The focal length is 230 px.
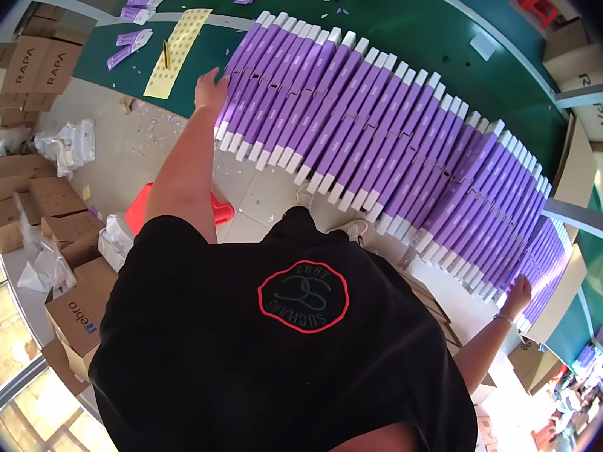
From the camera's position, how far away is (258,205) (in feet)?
4.378

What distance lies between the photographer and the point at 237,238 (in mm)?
1367

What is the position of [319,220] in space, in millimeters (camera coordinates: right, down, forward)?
(99, -31, 1281)

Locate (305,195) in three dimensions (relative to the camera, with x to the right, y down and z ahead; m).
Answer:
(0.020, -0.164, 1.235)

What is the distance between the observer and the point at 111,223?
1323 mm

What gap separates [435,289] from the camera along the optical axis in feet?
4.324

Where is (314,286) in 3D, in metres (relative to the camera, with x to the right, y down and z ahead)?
(0.012, 0.055, 0.208)

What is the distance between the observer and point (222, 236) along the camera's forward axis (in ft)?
4.502

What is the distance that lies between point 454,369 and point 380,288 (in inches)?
7.41

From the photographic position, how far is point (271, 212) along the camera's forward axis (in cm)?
132.5

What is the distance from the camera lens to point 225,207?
1.321m

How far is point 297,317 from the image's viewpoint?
0.175 m

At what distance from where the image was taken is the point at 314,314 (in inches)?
7.12
